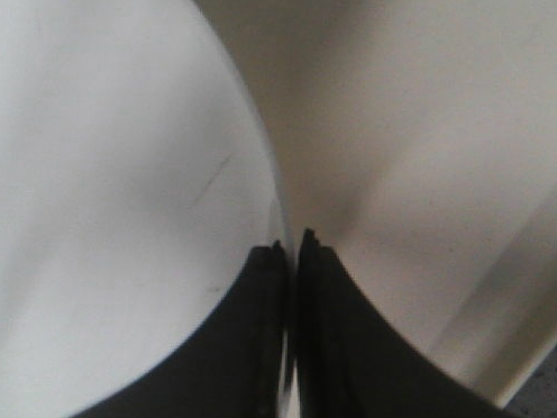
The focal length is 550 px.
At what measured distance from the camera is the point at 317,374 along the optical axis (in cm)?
8.9

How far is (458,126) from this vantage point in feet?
0.45

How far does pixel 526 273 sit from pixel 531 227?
0.040 ft

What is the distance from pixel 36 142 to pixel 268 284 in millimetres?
92

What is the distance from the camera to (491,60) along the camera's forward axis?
0.430ft

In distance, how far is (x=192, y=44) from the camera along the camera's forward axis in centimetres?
14.2

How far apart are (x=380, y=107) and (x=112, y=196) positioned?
0.08 m

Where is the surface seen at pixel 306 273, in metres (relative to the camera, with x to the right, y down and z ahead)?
(0.005, 0.013, 0.111)

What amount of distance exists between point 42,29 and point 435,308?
12.9 cm

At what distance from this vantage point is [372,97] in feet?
0.45

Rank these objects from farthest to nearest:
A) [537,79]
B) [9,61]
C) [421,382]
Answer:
[9,61]
[537,79]
[421,382]

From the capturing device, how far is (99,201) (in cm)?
15.9

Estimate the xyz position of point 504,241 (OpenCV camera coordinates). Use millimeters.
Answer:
(58, 8, 141)

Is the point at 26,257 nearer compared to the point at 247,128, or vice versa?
the point at 247,128

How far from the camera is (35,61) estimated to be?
152 millimetres

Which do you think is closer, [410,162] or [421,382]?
[421,382]

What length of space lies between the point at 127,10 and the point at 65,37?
0.02 m

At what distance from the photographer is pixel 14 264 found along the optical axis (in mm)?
169

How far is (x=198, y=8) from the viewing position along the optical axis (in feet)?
0.46

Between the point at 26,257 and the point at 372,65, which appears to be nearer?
the point at 372,65

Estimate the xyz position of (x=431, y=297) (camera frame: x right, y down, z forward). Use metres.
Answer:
(0.040, 0.023, 0.147)

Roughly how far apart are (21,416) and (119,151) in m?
0.09

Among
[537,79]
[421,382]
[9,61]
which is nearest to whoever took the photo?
[421,382]
